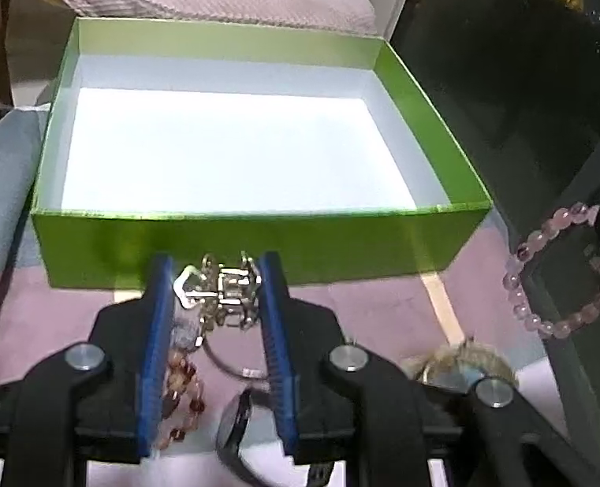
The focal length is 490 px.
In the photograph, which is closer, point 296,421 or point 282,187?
point 296,421

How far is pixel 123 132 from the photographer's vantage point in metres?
0.350

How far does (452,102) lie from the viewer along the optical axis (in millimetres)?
1136

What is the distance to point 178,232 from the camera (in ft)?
0.781

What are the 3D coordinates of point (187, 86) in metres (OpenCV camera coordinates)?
(-0.096, -0.135, 0.394)

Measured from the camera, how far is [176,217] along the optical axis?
22.9 cm

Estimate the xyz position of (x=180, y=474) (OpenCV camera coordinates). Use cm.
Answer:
(-5.4, 12.0, 22.2)

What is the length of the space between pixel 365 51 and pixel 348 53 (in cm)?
1.7

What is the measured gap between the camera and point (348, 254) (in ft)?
0.965

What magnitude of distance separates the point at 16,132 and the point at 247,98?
0.203m

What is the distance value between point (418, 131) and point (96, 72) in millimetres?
270

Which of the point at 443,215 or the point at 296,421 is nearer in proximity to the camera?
the point at 296,421

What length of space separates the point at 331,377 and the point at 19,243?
256 mm

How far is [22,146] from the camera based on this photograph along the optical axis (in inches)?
11.19

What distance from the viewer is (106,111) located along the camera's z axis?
0.359 metres

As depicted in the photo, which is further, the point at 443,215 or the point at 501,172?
the point at 501,172

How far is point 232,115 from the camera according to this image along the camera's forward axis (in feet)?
1.299
